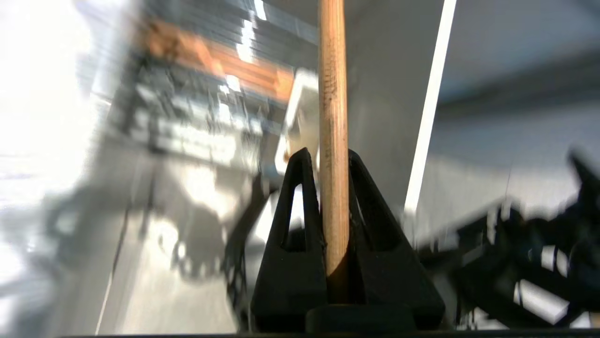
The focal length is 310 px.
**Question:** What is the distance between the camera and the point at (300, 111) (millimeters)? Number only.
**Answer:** 500

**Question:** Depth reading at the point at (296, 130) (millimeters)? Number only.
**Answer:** 504

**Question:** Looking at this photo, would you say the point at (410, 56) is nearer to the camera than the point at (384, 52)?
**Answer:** yep

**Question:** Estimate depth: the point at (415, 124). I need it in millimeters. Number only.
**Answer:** 341

